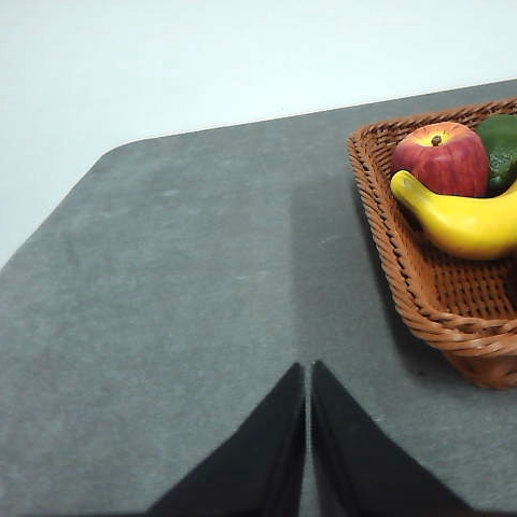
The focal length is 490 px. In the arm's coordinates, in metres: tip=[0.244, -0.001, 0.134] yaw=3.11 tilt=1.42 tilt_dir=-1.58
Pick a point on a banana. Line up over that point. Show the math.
Banana: at (515, 194)
Spot straight below the gripper: below the image
Error right in the image ≈ 0.126 m
Error up in the image ≈ 0.202 m
Image right, in the arm's axes = (cos(yaw), sin(yaw)) = (cos(3.11), sin(3.11)) = (-1.000, 0.032)
Image up, in the arm's axes = (-sin(yaw), cos(yaw)) = (-0.032, -1.000)
Move = error right × image right + error up × image up = 0.126 × (-1.000, 0.032) + 0.202 × (-0.032, -1.000) = (-0.132, -0.198) m
New position = tip + move = (0.244, -0.001) + (-0.132, -0.198) = (0.112, -0.199) m
Length of the move = √((-0.132)² + (-0.198)²) = 0.238 m
Lined up before the move (within 0.02 m)? 0.238 ≥ 0.02, so no
